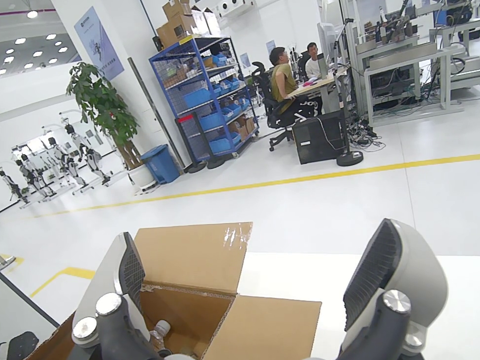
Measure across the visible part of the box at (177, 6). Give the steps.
Real size ≈ 35.5 cm
Endpoints: (164, 11), (189, 3)
Size in pixels = sqrt((189 - 164)^2 + (11 - 3)^2) = 26 px
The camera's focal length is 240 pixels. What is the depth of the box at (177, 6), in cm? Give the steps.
Distance = focal length * real size / size in pixels = 240 * 35.5 / 26 = 327.7 cm
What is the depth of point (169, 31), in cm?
315.1
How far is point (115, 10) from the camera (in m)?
3.006
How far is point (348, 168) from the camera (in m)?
2.194
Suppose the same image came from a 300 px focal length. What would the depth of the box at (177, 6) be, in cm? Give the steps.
Distance = focal length * real size / size in pixels = 300 * 35.5 / 26 = 409.6 cm
